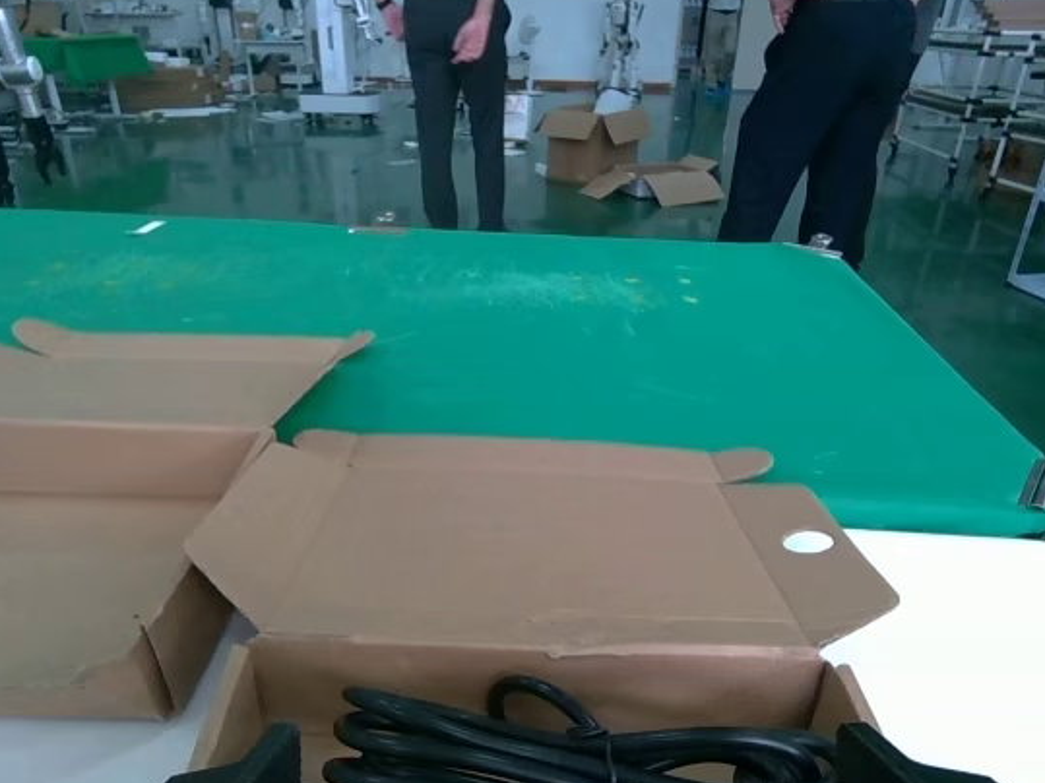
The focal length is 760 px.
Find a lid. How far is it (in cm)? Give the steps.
Pixel: (555, 547)
Edges: (197, 531), (865, 561)
Apparent size = √((865 − 197)² + (561 − 531)²) = 669 px
Physical size ≈ 31.6 cm
Depth = focal length × physical size ÷ apparent size = 760 × 31.6 ÷ 669 = 35.9 cm
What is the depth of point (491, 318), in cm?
71.2
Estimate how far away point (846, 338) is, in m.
0.685
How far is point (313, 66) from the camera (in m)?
6.175
